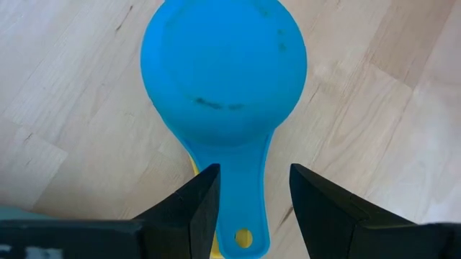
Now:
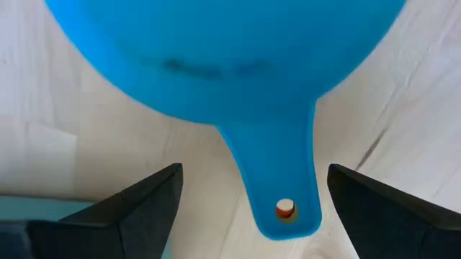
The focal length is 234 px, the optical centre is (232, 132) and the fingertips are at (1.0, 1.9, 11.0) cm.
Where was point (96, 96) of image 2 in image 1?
[103, 127]
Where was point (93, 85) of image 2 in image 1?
[104, 118]
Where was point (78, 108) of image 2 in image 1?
[82, 132]
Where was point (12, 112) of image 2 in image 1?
[24, 123]
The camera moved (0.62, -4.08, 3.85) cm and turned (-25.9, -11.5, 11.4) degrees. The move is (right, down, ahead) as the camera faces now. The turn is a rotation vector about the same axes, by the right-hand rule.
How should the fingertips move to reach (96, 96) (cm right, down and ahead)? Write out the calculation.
Same point in image 1: (103, 127)
Lens distortion: small
Without the rotation = (103, 127) rotated by (25.9, 11.5, -11.4) degrees = (141, 41)
Disparity in y = 41 - 96 = -55 px
Pixels from centre = 41 - 132 = -91 px
Depth = (focal length * move down - pixels from centre * move ahead) / disparity = (234 * (-4.08) - (-91) * 3.85) / (-55) = (-954.72 - (-350.35)) / (-55) = -604.37 / (-55) = 11.0 cm
Right of the camera = (x - centre x) * depth / focal length = (96 - 232) * 11.0 / 234 = -6.4 cm
Down from the camera = (y - centre y) * depth / focal length = (96 - 132) * 11.0 / 234 = -1.7 cm
Offset = (right, down, depth) - fingertips = (-6.4, -1.7, 11.0) - (1.0, 1.9, 11.0) = (-7.4, -3.6, 0.0) cm
Is that point where the fingertips would close? no
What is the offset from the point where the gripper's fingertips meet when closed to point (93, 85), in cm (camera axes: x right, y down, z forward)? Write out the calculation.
Same point in image 1: (104, 118)
Lens distortion: small
Without the rotation = (104, 118) rotated by (25.9, 11.5, -11.4) degrees = (139, 31)
Disparity in y = 31 - 85 = -54 px
Pixels from centre = 31 - 132 = -101 px
Depth = (focal length * move down - pixels from centre * move ahead) / disparity = (234 * (-4.08) - (-101) * 3.85) / (-54) = (-954.72 - (-388.85)) / (-54) = -565.87 / (-54) = 10.5 cm
Right of the camera = (x - centre x) * depth / focal length = (93 - 232) * 10.5 / 234 = -6.2 cm
Down from the camera = (y - centre y) * depth / focal length = (85 - 132) * 10.5 / 234 = -2.1 cm
Offset = (right, down, depth) - fingertips = (-6.2, -2.1, 10.5) - (1.0, 1.9, 11.0) = (-7.2, -4.0, -0.5) cm
Is that point where the fingertips would close? no
